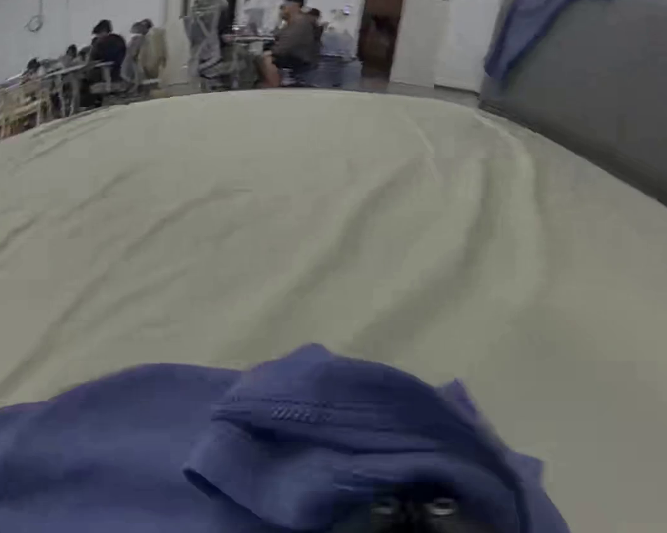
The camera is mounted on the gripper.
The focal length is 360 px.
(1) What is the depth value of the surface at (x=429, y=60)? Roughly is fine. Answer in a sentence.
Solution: The estimated depth of the surface at (x=429, y=60) from the camera is 6.41 metres.
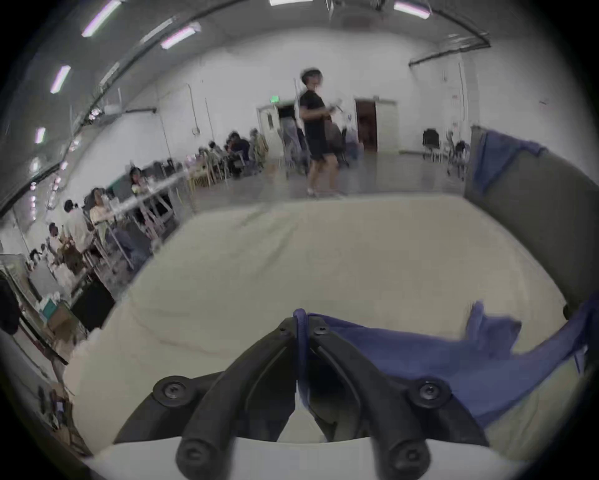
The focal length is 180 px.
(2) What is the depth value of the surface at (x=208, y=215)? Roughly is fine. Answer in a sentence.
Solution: The estimated depth of the surface at (x=208, y=215) from the camera is 1.09 metres.
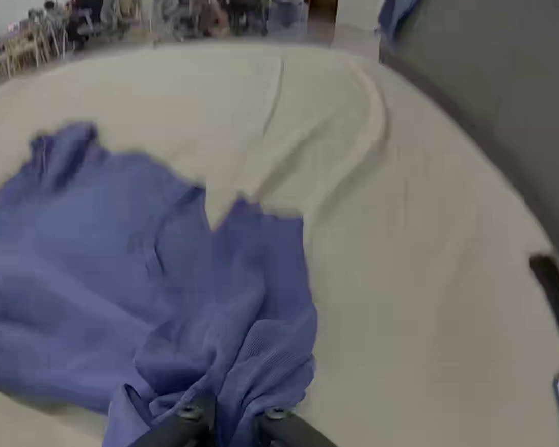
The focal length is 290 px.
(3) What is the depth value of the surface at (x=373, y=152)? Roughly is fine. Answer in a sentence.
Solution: The estimated depth of the surface at (x=373, y=152) from the camera is 0.45 metres.
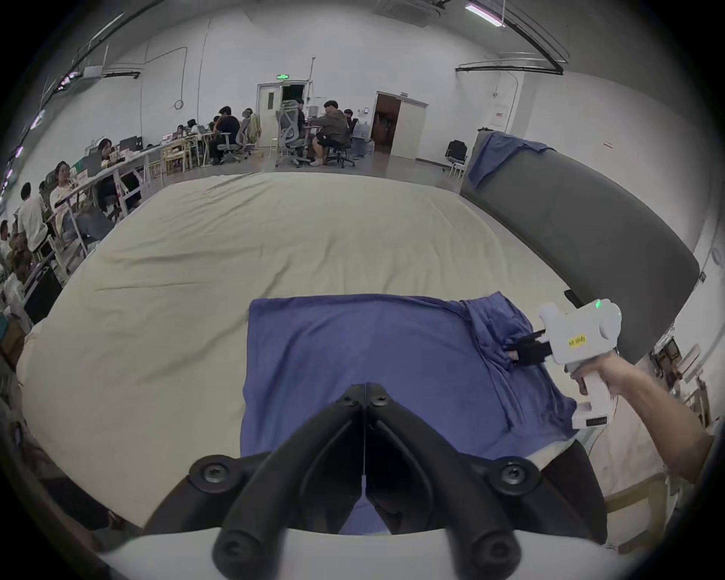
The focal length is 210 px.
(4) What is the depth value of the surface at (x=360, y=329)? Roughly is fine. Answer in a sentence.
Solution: The estimated depth of the surface at (x=360, y=329) from the camera is 0.37 metres.
